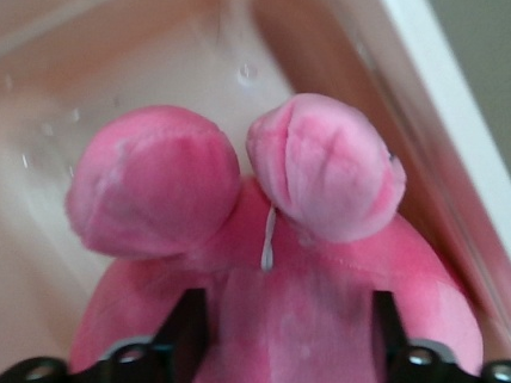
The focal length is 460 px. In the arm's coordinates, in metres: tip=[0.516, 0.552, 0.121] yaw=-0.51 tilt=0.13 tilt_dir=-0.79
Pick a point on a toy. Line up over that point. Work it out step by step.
Toy: at (289, 246)
Where the gripper would land: (292, 315)
Gap right in the image ~ -0.001 m
Gap up in the image ~ 0.024 m
Image right, in the arm's axes = (cos(yaw), sin(yaw)) = (cos(-0.51), sin(-0.51)) = (0.873, -0.488)
Image up, in the arm's axes = (-sin(yaw), cos(yaw)) = (0.488, 0.873)
Move = gap right * image right + gap up * image up = -0.001 * (0.873, -0.488) + 0.024 * (0.488, 0.873) = (0.011, 0.021) m
Target = tip + move = (0.516, 0.552) + (0.011, 0.021) = (0.527, 0.573) m
Distance to move = sqrt(0.011**2 + 0.021**2) = 0.024 m
Lined up before the move (within 0.02 m)? 0.024 >= 0.02, so no
